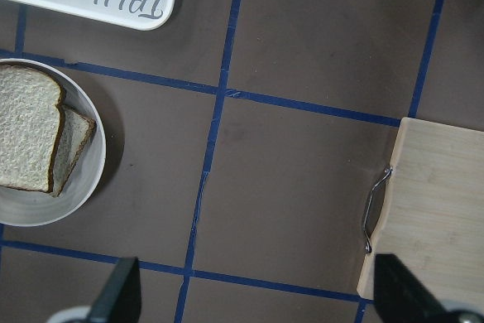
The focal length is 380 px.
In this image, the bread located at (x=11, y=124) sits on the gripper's left.
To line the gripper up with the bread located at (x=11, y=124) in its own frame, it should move 25.3 cm left and 2.8 cm up.
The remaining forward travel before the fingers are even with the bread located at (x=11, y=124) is 27.5 cm.
